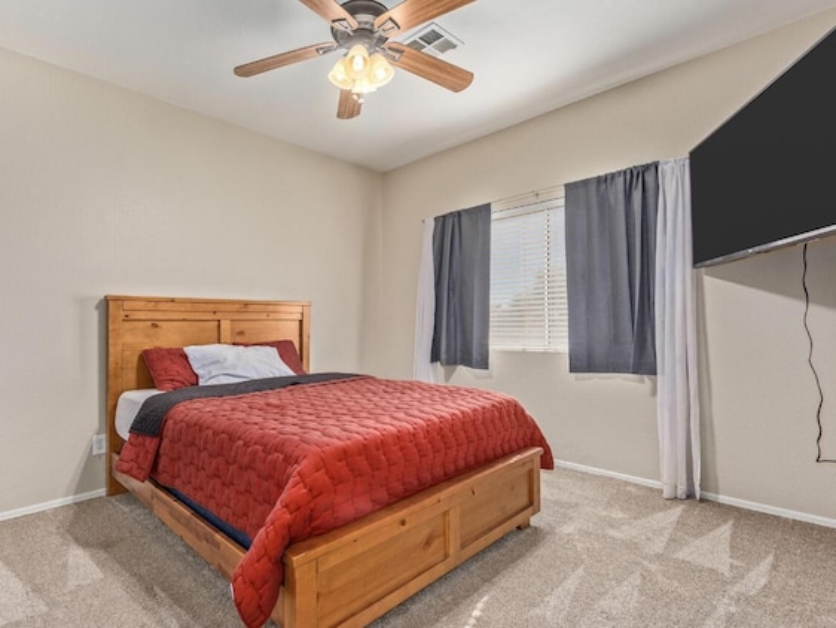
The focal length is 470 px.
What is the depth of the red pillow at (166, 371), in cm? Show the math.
Opposite edges: (142, 351), (197, 383)
Actual size ≈ 40.4 cm
Size in the image = √((197 - 142)² + (383 - 351)²) = 64 px
Depth = focal length × actual size / size in the image = 470 × 40.4 / 64 = 296.7 cm
